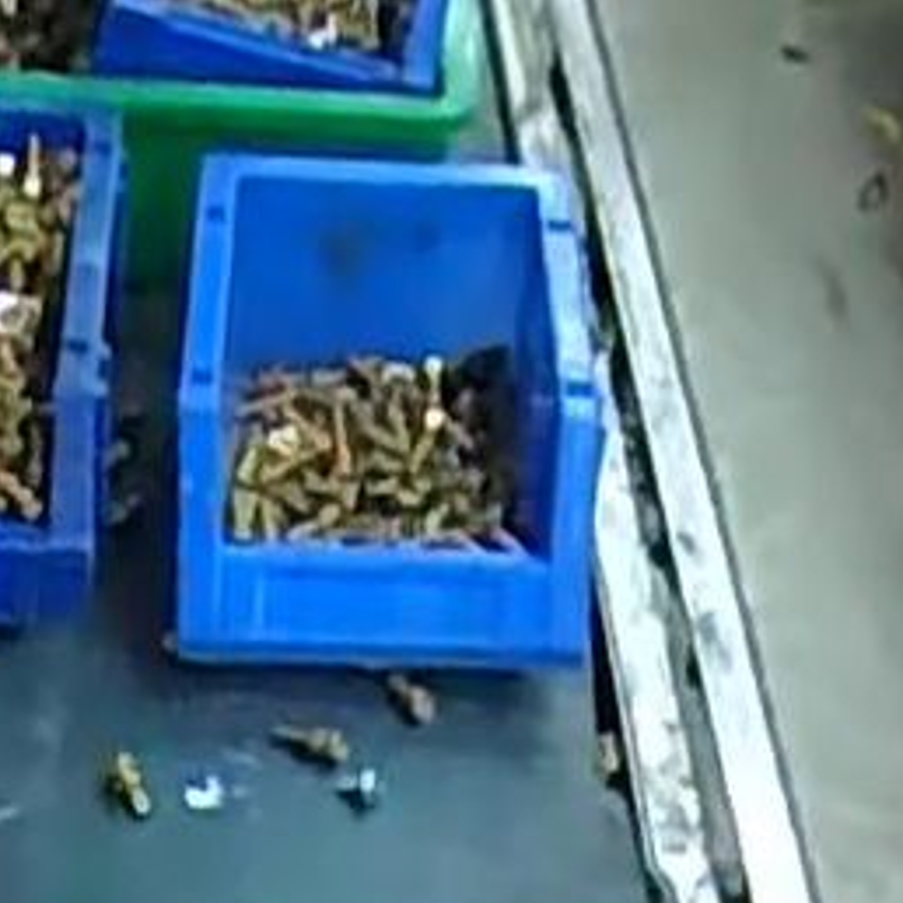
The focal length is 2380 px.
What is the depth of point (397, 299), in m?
0.637
